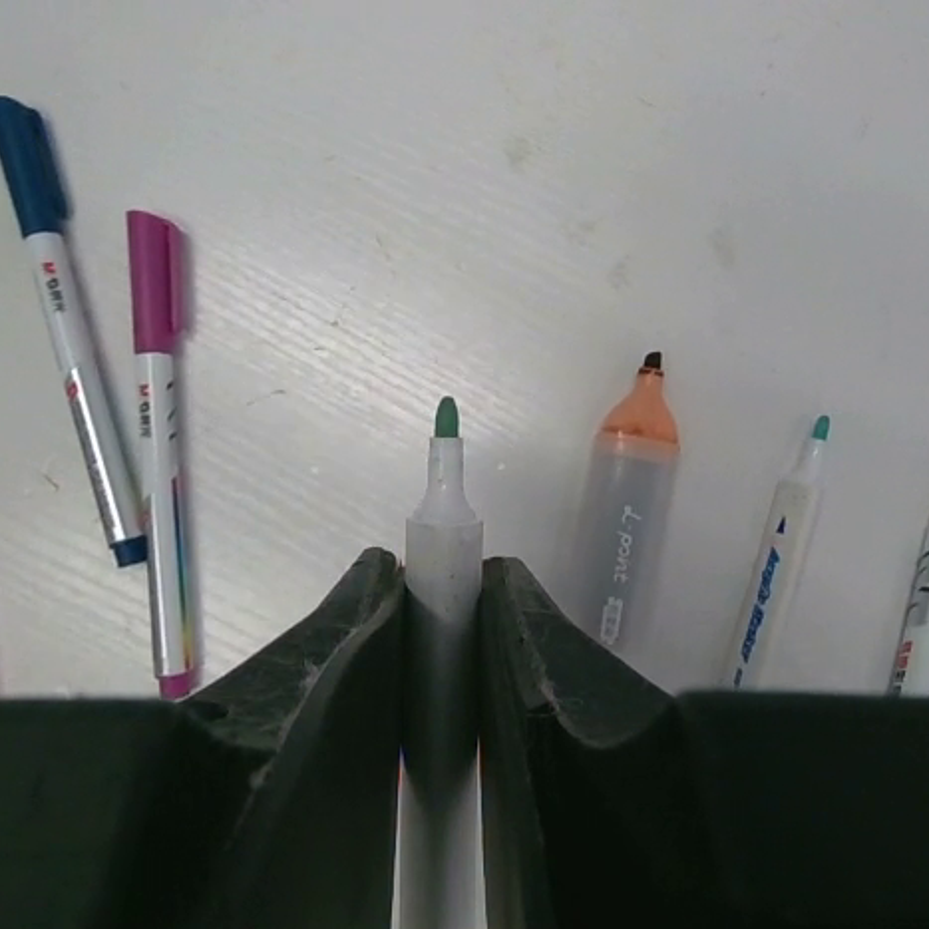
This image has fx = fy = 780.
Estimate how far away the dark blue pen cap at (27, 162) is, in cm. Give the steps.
Real size ≈ 4.0 cm
Endpoints: (8, 98), (49, 231)
Apparent size = √((49 − 8)² + (231 − 98)²) = 139 px
Distance from the camera = focal length × real size ÷ apparent size = 780 × 4.0 ÷ 139 = 22.4 cm
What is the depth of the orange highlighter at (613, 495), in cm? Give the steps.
Real size ≈ 2.3 cm
Endpoints: (585, 490), (667, 505)
Apparent size = √((667 − 585)² + (505 − 490)²) = 83 px
Distance from the camera = focal length × real size ÷ apparent size = 780 × 2.3 ÷ 83 = 21.6 cm
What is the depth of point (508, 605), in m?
0.109
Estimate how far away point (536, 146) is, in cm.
22.8
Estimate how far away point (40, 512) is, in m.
0.231
